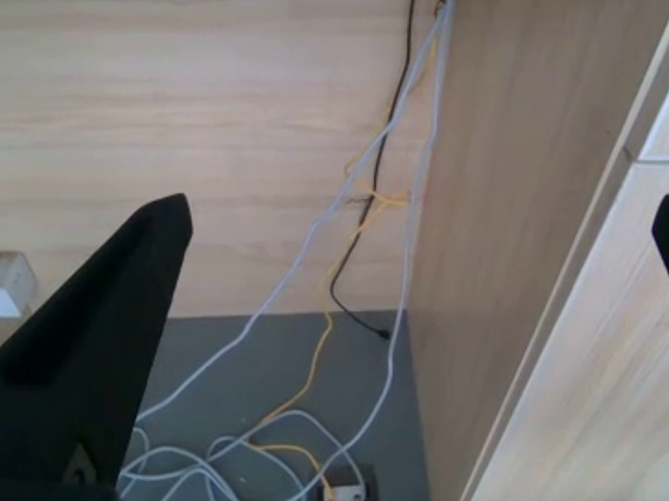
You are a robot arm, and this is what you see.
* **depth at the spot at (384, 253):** 116.2 cm
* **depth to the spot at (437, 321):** 93.6 cm
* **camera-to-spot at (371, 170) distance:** 101.7 cm
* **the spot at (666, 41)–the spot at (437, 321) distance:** 66.1 cm
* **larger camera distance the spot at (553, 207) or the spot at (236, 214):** the spot at (236, 214)
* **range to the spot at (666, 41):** 31.2 cm
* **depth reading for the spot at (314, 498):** 106.9 cm
